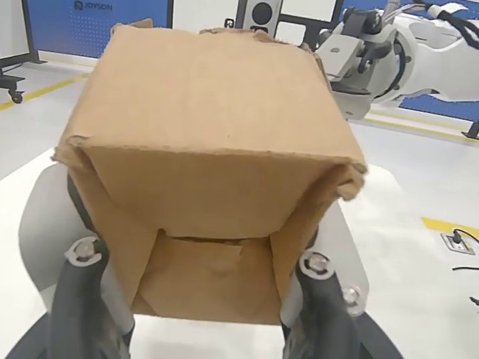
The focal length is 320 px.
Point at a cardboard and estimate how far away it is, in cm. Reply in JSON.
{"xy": [206, 151], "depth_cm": 7.1}
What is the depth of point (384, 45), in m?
0.213
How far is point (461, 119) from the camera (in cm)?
267.6
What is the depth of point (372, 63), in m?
0.224
